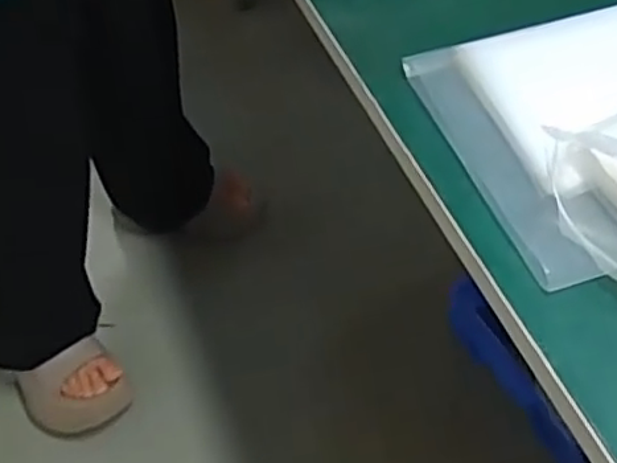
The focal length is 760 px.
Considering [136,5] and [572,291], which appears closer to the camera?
[572,291]

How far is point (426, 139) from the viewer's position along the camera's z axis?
45.0 cm

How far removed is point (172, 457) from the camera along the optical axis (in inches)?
47.58

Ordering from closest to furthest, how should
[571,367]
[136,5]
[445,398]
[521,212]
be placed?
[571,367], [521,212], [136,5], [445,398]

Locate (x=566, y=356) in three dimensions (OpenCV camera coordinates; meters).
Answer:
(0.123, 0.060, 0.359)

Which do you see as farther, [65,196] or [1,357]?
[1,357]

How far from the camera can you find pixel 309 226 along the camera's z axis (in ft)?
4.080

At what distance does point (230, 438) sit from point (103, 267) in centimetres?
38.8

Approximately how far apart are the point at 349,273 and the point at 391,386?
0.594 ft

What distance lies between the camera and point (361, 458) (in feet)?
3.702

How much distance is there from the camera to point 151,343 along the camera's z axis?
1268 millimetres

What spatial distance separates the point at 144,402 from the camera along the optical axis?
1.249 metres

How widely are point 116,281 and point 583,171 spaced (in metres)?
1.055

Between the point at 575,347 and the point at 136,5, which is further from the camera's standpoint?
the point at 136,5

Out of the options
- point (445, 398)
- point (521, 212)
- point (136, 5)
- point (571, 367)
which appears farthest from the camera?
point (445, 398)

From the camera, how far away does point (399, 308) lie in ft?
3.866

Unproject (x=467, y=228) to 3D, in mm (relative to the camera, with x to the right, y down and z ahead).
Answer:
(87, -2, 411)

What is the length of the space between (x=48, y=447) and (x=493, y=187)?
1.006 m

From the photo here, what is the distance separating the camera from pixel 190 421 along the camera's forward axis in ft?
3.969

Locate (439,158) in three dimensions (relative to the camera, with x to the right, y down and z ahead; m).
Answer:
(0.077, -0.043, 0.443)

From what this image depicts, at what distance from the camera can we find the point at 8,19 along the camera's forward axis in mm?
850

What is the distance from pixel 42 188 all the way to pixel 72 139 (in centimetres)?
7.0

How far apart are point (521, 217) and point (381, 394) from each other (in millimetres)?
778
